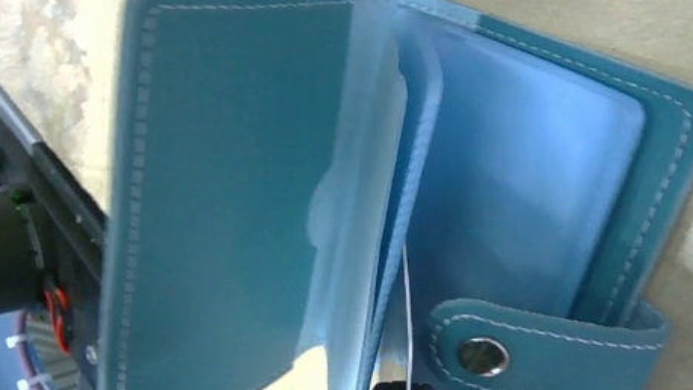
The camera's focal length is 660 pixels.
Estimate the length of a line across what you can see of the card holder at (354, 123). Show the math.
Actual span ~ 10.1 cm
Edges: (111, 209), (657, 254)
Apparent span = sqrt((657 - 111)**2 + (254 - 209)**2) = 548 px
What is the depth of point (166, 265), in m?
0.128
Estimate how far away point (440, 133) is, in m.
0.150
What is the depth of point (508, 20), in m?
0.141
